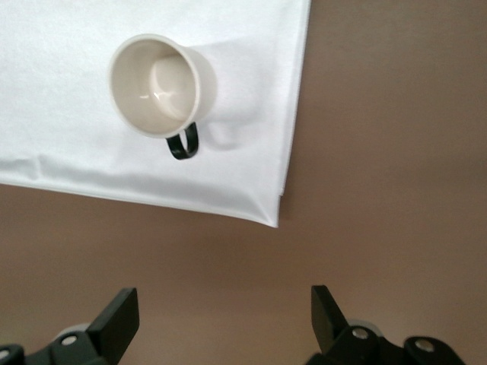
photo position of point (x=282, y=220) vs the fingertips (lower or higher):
higher
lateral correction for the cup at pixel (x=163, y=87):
left
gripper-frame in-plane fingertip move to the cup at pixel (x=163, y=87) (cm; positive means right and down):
[-9, -15]
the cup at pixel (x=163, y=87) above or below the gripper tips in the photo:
above
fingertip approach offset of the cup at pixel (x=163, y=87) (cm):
22
